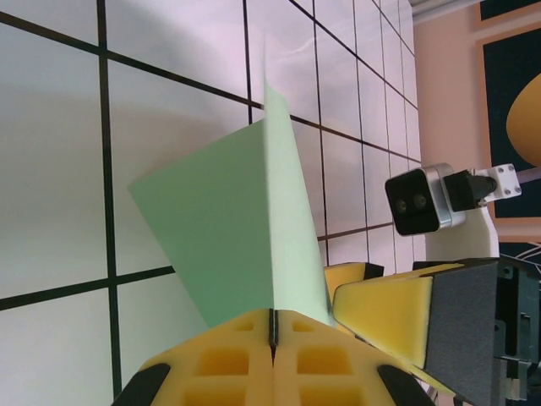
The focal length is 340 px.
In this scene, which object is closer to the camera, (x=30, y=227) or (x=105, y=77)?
(x=30, y=227)

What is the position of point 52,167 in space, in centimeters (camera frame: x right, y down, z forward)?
(-8.3, -1.5, 12.8)

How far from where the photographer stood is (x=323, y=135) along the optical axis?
0.310m

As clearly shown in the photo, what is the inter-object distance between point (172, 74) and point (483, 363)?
19.8 centimetres

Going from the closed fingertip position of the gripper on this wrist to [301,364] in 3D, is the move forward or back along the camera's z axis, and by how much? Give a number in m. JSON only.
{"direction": "back", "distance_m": 0.026}

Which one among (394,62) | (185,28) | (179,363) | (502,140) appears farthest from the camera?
(502,140)

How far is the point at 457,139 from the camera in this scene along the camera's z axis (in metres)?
0.613

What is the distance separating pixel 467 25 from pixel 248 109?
59.8 centimetres

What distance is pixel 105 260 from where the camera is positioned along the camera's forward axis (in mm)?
142

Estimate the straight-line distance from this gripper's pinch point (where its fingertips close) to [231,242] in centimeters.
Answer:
6.4

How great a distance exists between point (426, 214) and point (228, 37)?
0.548 ft

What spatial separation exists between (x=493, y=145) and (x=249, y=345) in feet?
2.186

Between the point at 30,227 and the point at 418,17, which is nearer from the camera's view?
the point at 30,227

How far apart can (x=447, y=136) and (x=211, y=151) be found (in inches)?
23.80

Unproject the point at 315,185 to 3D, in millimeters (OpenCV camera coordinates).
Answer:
(41, -17, 293)

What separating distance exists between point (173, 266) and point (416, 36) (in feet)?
2.267

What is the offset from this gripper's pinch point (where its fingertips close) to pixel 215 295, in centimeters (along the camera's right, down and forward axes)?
(-2.9, 1.2, 7.5)

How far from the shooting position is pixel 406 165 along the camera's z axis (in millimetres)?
537

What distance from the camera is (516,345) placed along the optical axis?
15.0cm

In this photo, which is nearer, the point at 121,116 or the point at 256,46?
the point at 121,116

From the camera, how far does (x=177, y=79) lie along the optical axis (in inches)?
7.01

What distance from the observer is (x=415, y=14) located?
2.106 feet

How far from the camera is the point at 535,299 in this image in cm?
16.2

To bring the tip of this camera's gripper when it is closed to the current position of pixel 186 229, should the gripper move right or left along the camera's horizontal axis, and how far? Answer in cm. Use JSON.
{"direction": "left", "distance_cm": 4.0}

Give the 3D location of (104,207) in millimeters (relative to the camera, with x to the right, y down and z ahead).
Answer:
(-71, 1, 143)

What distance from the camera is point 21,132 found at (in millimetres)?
120

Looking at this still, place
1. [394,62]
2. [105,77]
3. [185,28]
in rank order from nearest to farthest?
[105,77]
[185,28]
[394,62]
